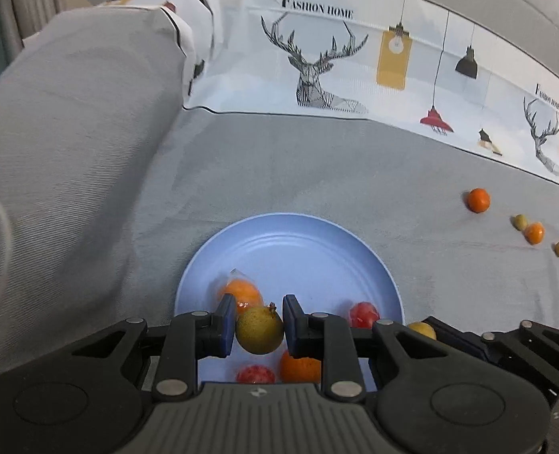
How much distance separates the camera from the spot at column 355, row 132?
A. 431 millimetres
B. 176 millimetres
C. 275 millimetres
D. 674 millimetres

A

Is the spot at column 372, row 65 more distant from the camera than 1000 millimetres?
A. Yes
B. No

B

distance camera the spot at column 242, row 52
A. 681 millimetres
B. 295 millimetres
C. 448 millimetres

C

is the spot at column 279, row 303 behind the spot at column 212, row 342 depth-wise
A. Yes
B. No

A

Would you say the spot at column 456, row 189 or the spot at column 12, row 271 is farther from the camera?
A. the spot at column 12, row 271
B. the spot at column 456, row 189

B

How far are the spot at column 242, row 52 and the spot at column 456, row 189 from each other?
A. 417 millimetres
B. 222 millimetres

A

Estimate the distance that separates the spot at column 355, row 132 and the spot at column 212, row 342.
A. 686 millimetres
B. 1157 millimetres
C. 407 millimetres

C

